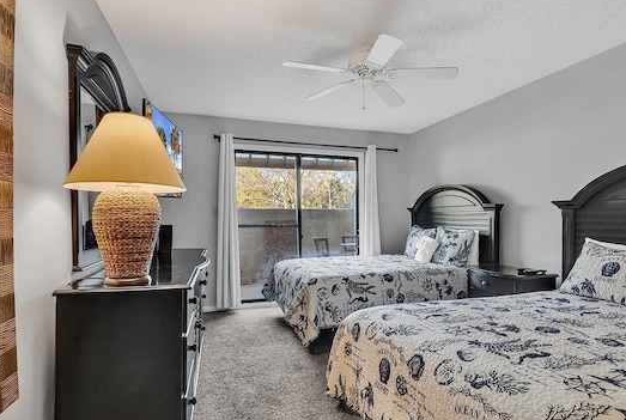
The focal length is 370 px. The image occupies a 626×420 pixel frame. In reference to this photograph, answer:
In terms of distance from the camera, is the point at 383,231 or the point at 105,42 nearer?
the point at 105,42

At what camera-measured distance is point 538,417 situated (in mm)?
1018

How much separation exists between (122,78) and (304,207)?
2944mm

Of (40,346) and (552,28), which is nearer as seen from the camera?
(40,346)

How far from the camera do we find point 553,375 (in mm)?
1217

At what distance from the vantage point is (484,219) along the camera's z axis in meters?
3.94

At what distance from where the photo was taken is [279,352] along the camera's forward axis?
11.1 ft

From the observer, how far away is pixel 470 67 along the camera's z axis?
3073 millimetres

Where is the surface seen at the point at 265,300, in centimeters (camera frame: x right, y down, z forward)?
(-64, 124, 514)

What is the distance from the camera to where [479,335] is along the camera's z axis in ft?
5.36

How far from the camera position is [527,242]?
346 centimetres

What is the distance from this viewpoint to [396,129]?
5.44 meters

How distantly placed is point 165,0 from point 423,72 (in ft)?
5.70

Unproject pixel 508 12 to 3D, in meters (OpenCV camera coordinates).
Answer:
(1.20, -1.22, 2.21)

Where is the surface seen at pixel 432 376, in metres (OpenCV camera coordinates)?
(0.47, 0.64, 1.41)

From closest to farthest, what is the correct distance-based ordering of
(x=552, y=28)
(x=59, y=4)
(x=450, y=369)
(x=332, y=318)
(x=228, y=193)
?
(x=450, y=369) → (x=59, y=4) → (x=552, y=28) → (x=332, y=318) → (x=228, y=193)

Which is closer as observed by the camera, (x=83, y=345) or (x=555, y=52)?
(x=83, y=345)

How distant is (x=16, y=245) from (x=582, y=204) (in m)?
3.51

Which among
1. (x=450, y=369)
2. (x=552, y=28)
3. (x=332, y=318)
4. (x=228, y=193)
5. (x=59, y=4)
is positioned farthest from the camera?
(x=228, y=193)

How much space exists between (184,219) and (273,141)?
152cm

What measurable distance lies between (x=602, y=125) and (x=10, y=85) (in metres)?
3.56

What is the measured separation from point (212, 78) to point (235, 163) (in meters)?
1.66

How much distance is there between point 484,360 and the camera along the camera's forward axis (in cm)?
136
